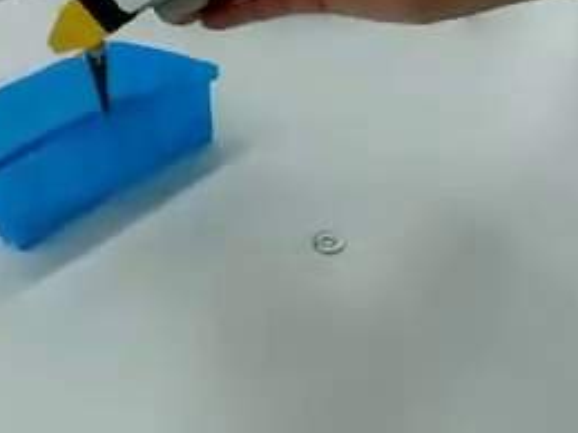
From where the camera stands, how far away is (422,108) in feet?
1.219

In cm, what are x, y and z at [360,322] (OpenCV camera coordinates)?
(3.3, 4.7, 20.7)

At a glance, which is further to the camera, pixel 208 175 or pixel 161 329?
pixel 208 175

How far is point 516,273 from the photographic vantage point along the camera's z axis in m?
0.234

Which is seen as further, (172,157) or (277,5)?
(172,157)

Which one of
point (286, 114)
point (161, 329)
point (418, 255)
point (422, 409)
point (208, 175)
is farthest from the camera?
point (286, 114)

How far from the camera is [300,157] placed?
1.003ft

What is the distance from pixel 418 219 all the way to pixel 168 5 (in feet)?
0.568

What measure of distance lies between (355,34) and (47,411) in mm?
483

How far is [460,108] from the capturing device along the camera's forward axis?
1.238ft

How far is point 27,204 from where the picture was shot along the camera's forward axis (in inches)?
8.54

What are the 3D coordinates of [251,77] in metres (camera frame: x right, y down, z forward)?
(-0.030, -0.123, 0.404)

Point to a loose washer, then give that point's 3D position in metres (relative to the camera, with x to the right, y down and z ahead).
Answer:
[326, 242], at (0.020, 0.013, 0.247)

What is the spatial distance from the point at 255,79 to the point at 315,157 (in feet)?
0.431

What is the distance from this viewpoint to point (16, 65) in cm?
45.4

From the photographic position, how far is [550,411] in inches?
6.80

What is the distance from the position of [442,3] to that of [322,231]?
13.3 cm

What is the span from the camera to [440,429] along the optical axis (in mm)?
168
